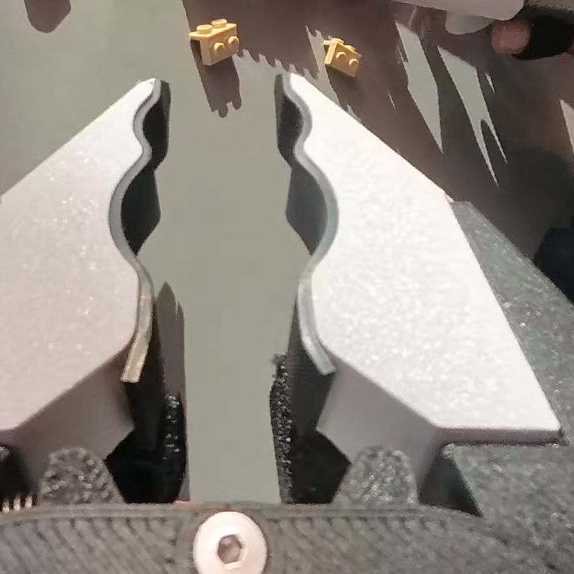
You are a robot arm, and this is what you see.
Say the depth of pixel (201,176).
Depth: 17.4 cm.
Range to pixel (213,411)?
About 16.7 cm.
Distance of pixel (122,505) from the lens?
Depth: 5.8 cm.
